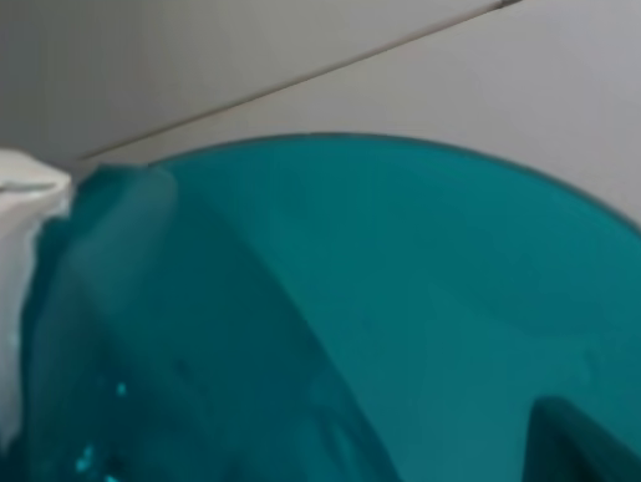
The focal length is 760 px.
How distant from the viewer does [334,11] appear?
16.00 inches

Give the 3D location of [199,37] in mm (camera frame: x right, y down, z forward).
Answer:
(-69, -116, 431)

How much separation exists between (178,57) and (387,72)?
12.5 centimetres

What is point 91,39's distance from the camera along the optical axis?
0.455m

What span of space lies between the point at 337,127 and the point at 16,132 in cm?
20.3

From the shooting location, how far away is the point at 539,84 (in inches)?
14.08

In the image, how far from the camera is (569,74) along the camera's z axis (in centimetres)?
35.4

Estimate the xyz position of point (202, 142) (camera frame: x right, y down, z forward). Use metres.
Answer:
(-0.066, -0.055, 0.419)

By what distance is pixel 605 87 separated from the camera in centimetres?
34.7

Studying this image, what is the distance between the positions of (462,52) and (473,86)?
0.019 metres

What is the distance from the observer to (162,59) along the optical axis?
43.6cm

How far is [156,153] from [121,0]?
10.3cm

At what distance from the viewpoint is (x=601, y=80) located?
1.142 ft

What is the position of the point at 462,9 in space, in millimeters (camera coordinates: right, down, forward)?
(71, -117, 382)

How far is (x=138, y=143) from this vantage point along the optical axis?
43.0 centimetres

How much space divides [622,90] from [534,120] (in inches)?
1.55

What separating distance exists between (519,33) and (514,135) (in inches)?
2.01

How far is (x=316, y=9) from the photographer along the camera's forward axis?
0.410 meters
